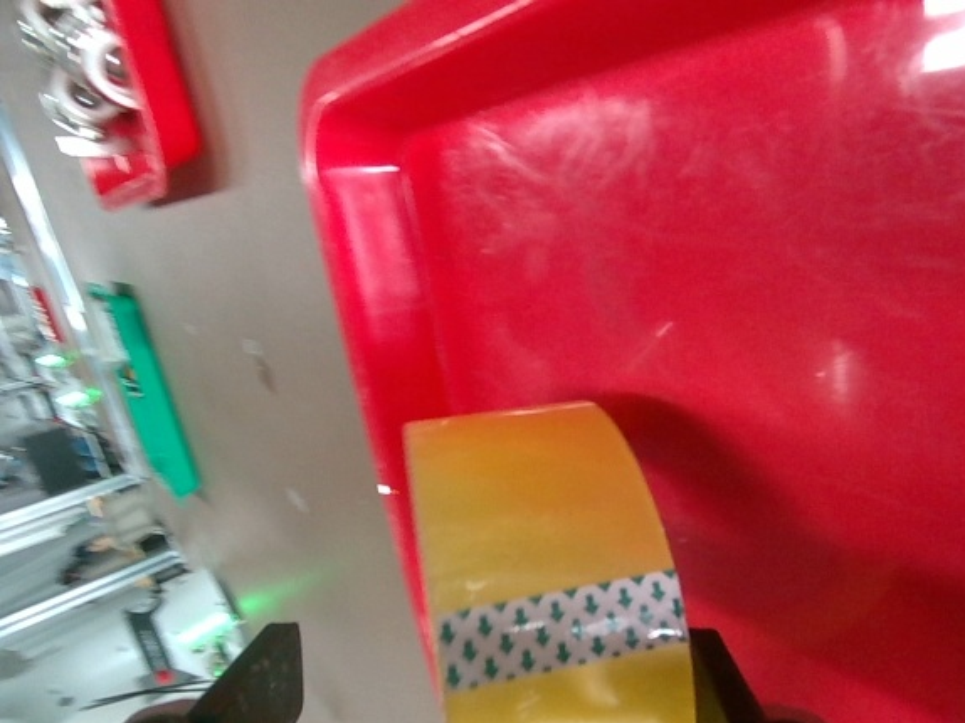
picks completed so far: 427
side-to-side offset of the tape located at (538, 538) from fingertips
No need to be exact. -> right 0.01 m
In the picture from the camera on the wrist, what's the up/down difference between the tape located at (538, 538) and the gripper's direction line? No need to be exact. -> up 0.04 m
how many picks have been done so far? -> 427 picks have been completed so far.
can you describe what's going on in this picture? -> a roll of yellowish tape with a white and green patterned strip sits at the edge of a big red tray, with dark gripper fingertips on either side of it. the tray is on a greyish surface, along with a smaller red container of metal and white parts and a green object. metal bars and some green lights show up in the blurry background on the left.
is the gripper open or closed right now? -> it looks open, with its two dark fingertips spread apart at the bottom of the view.
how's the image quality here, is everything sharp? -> not really, it's a bit soft and grainy overall, and the background on the left is blurry.
